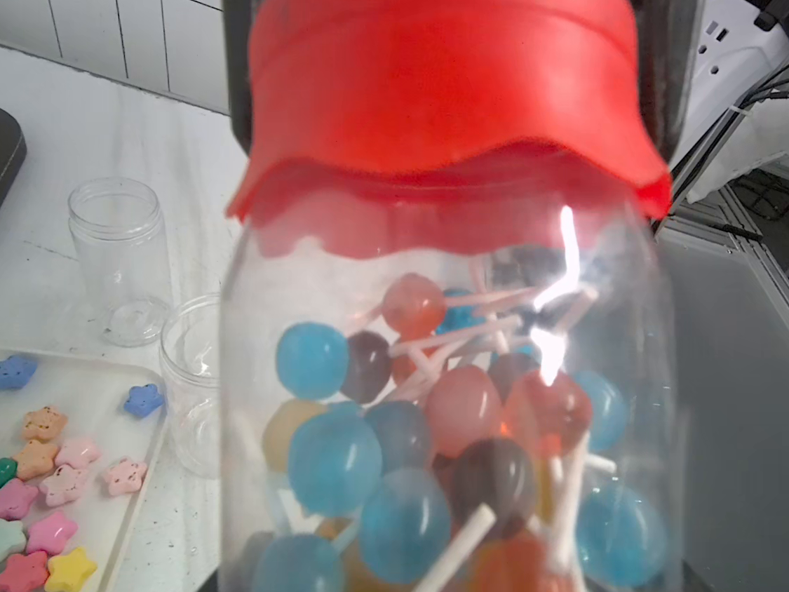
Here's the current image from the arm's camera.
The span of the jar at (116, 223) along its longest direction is thirteen centimetres.
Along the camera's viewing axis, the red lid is five centimetres out.
